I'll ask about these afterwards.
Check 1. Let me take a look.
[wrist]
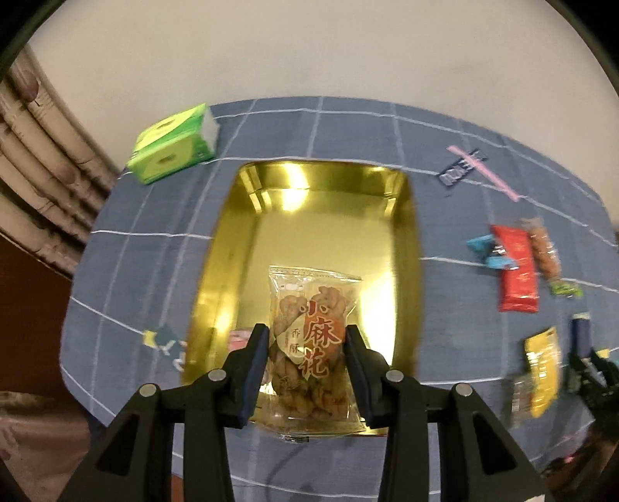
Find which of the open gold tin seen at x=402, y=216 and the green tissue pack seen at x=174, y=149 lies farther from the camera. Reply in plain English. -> Of the open gold tin seen at x=402, y=216 and the green tissue pack seen at x=174, y=149, the one farther from the camera is the green tissue pack.
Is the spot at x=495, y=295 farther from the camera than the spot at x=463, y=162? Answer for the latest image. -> nope
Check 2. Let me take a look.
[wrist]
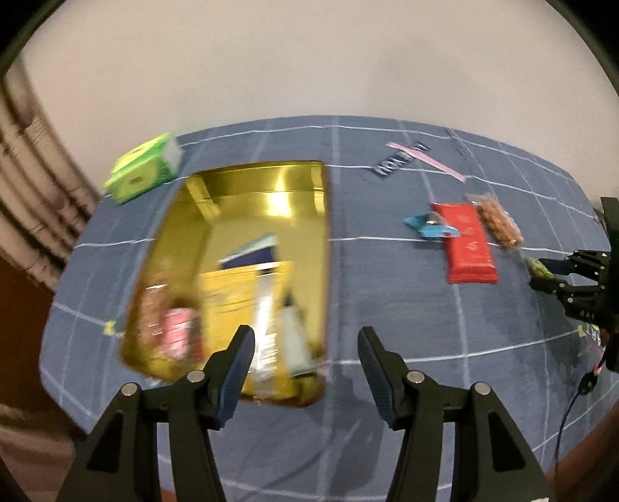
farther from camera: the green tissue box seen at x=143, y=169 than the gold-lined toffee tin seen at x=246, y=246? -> yep
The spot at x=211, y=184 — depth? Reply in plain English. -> Seen from the camera, the spot at x=211, y=184 lies at a depth of 0.275 m.
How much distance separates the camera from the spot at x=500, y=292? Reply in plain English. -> As far as I can tell, the spot at x=500, y=292 is 0.191 m from the camera.
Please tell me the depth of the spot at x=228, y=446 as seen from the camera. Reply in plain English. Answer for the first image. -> Along the camera's viewing axis, the spot at x=228, y=446 is 0.171 m out.
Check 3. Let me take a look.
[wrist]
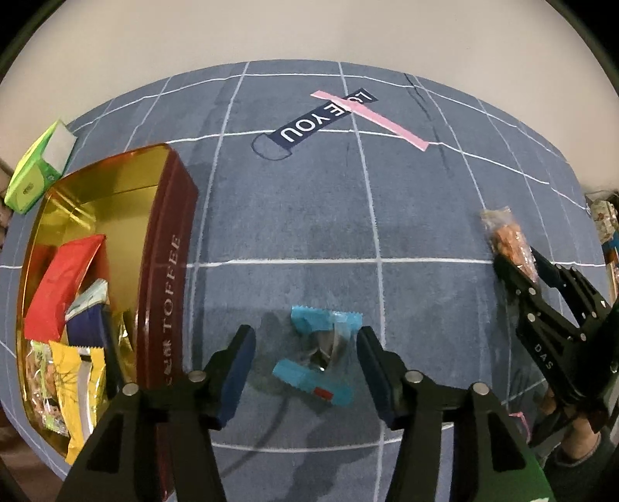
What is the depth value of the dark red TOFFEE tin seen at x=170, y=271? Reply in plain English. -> The dark red TOFFEE tin seen at x=170, y=271 is at a depth of 0.128 m.
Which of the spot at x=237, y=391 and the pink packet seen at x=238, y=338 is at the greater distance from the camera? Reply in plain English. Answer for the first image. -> Of the spot at x=237, y=391 and the pink packet seen at x=238, y=338, the more remote from the camera is the pink packet seen at x=238, y=338.
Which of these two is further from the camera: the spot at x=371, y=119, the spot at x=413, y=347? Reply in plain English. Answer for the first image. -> Of the spot at x=371, y=119 and the spot at x=413, y=347, the one with the larger depth is the spot at x=371, y=119.
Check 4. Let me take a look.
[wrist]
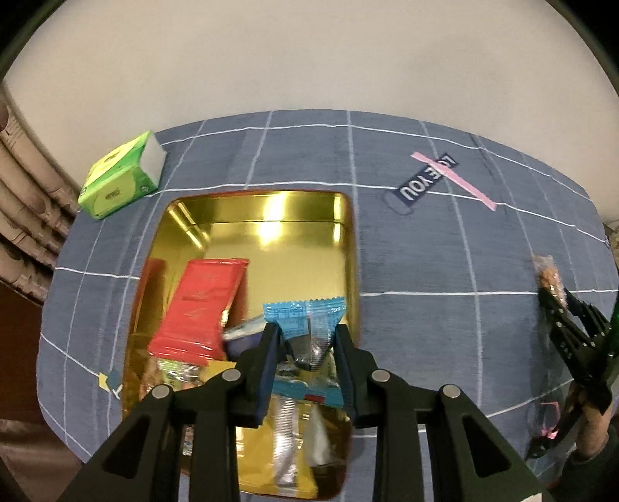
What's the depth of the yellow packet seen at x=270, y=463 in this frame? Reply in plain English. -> Relative to the camera, the yellow packet seen at x=270, y=463 sits at a depth of 0.101 m.
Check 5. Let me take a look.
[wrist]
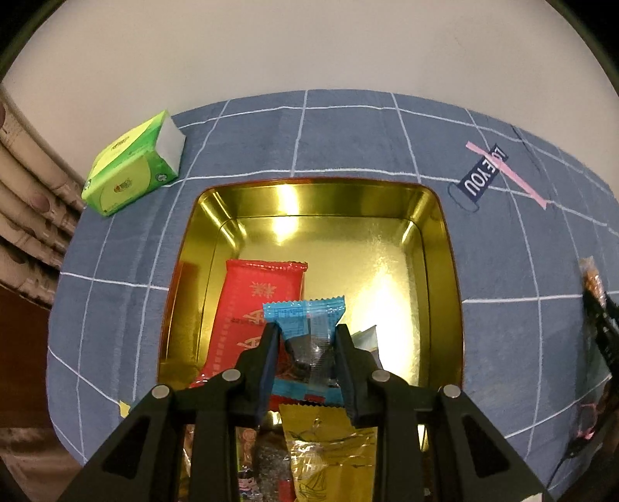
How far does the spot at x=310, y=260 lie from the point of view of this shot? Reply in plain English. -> The range from the camera to the spot at x=310, y=260 is 0.183 m.
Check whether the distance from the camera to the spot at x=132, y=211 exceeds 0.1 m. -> yep
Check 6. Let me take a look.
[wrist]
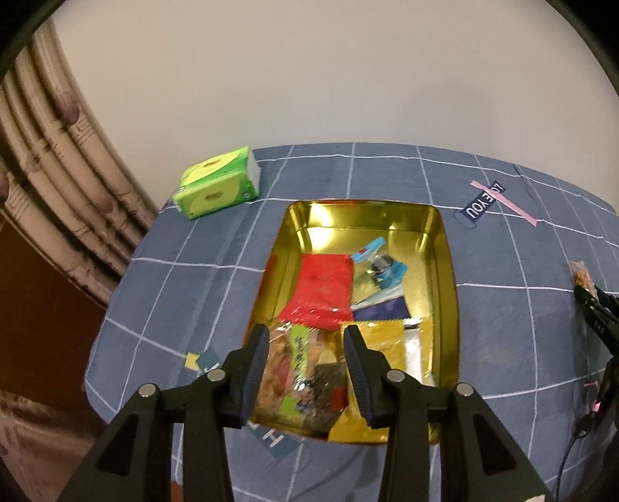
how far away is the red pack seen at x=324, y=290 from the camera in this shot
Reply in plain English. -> The depth of the red pack seen at x=324, y=290 is 0.212 m.
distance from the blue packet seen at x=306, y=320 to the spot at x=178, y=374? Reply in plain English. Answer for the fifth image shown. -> The straight-line distance between the blue packet seen at x=306, y=320 and the spot at x=178, y=374 is 0.099 m.
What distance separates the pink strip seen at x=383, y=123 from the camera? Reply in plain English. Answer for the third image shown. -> As far as I can tell, the pink strip seen at x=383, y=123 is 0.198 m from the camera.
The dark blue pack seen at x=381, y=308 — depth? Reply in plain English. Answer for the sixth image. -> The camera is separated from the dark blue pack seen at x=381, y=308 by 0.195 m.
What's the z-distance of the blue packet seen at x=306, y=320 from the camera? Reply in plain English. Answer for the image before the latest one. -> The estimated depth of the blue packet seen at x=306, y=320 from the camera is 0.114 m.
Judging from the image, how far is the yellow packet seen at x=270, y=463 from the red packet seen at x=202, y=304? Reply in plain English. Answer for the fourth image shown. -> The yellow packet seen at x=270, y=463 and the red packet seen at x=202, y=304 sit about 0.125 m from each other.
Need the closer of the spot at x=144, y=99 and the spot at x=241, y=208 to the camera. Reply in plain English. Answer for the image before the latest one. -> Comparing the spot at x=144, y=99 with the spot at x=241, y=208, the nearer to the camera is the spot at x=241, y=208.
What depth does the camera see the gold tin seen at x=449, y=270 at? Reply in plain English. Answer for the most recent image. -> From where the picture was taken, the gold tin seen at x=449, y=270 is about 0.194 m away.
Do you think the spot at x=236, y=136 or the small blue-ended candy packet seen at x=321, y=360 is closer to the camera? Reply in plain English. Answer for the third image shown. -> Checking the spot at x=236, y=136 against the small blue-ended candy packet seen at x=321, y=360, the one with less depth is the small blue-ended candy packet seen at x=321, y=360.
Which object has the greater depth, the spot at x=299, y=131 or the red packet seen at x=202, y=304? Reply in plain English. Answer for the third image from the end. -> Out of the spot at x=299, y=131 and the red packet seen at x=202, y=304, the one further from the camera is the spot at x=299, y=131.
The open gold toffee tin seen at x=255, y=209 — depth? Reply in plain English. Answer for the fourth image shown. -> The z-distance from the camera to the open gold toffee tin seen at x=255, y=209 is 0.217 m.
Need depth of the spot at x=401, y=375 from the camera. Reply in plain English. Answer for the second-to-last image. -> The z-distance from the camera to the spot at x=401, y=375 is 0.144 m.
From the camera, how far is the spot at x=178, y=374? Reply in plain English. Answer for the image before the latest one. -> The camera sees the spot at x=178, y=374 at a depth of 0.131 m.
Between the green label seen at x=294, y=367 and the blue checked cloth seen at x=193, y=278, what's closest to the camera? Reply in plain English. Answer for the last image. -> Between the green label seen at x=294, y=367 and the blue checked cloth seen at x=193, y=278, the one more in the foreground is the green label.
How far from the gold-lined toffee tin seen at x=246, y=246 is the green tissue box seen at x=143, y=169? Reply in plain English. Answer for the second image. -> The 3D distance between the green tissue box seen at x=143, y=169 and the gold-lined toffee tin seen at x=246, y=246 comes to 0.270 m.
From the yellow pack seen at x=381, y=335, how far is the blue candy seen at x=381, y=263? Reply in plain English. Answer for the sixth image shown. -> Between the yellow pack seen at x=381, y=335 and the blue candy seen at x=381, y=263, the distance is 0.086 m.
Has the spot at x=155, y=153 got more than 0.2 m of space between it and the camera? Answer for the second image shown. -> yep
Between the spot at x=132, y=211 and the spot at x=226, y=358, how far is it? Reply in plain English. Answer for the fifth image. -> Straight-line distance, the spot at x=226, y=358 to the spot at x=132, y=211: 0.236 m.
